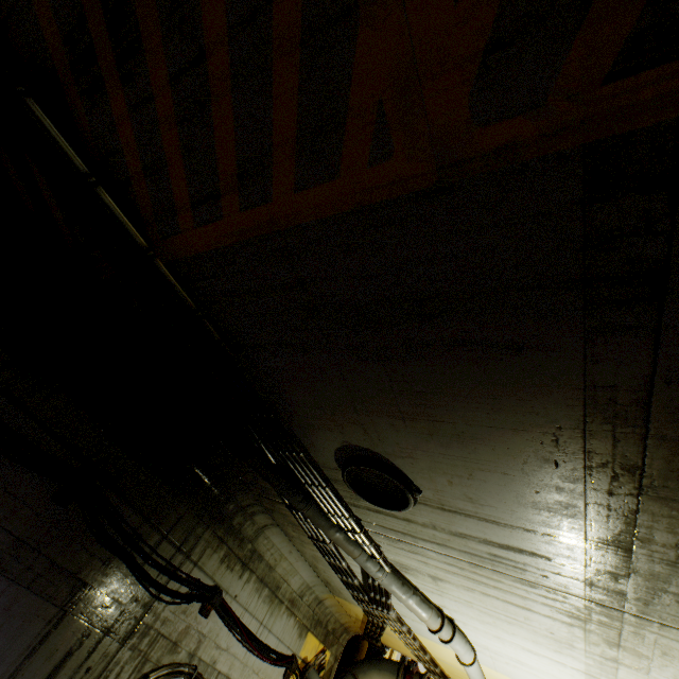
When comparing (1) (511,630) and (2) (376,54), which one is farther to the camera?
(1) (511,630)

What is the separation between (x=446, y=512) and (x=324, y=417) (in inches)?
60.3

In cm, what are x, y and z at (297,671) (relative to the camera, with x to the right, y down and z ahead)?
(-85, 675, 691)

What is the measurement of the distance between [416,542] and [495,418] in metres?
2.54

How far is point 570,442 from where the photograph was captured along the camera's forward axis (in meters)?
2.17

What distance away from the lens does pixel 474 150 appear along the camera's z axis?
57.5 inches

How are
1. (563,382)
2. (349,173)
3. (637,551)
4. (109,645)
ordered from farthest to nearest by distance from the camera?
(109,645), (637,551), (563,382), (349,173)

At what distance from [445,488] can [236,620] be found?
502cm

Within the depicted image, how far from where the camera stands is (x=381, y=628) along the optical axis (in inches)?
272

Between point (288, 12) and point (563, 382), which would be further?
point (563, 382)

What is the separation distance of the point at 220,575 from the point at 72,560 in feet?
7.79

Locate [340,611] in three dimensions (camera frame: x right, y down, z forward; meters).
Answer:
(0.01, 6.36, 7.94)

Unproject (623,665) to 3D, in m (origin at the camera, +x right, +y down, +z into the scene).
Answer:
(3.02, 3.47, 3.61)

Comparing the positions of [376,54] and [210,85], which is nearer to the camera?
[376,54]

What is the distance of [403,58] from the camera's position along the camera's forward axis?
1381 mm

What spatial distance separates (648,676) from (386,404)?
4.15 meters

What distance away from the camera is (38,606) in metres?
3.67

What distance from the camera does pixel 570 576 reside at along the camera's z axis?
120 inches

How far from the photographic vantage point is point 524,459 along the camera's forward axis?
243 centimetres

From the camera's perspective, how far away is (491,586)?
151 inches

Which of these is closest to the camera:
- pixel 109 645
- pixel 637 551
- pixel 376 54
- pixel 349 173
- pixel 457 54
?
pixel 457 54

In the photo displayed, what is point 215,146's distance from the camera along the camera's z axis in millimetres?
2012

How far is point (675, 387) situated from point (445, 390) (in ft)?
3.81
